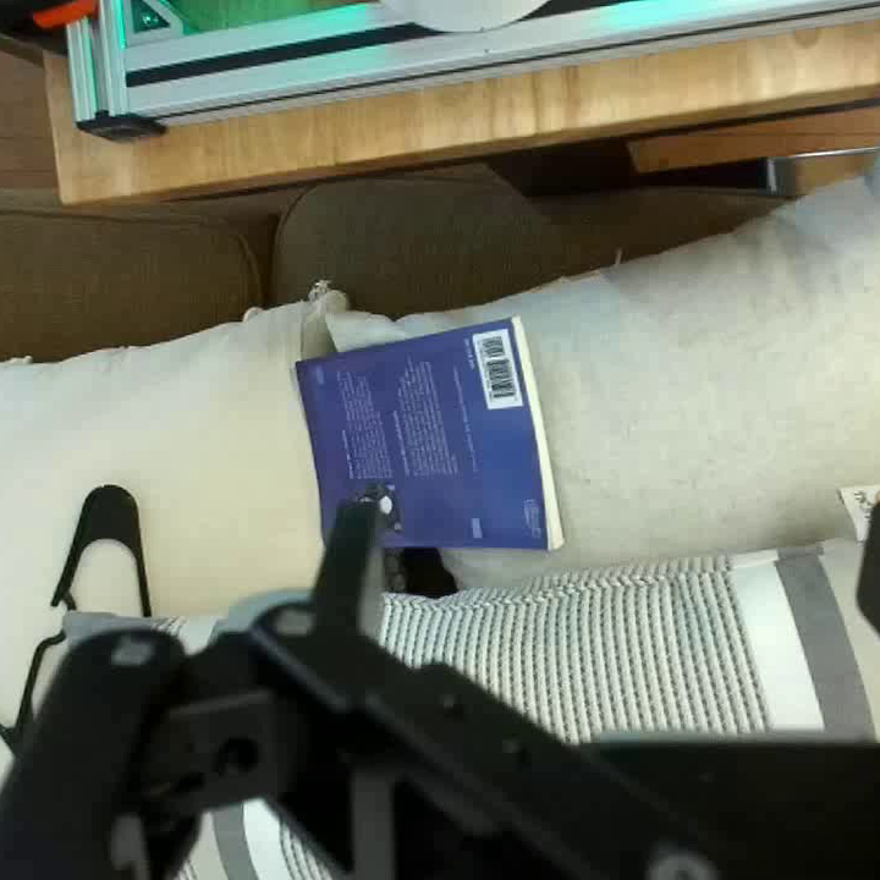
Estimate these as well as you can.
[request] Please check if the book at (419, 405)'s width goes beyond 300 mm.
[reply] no
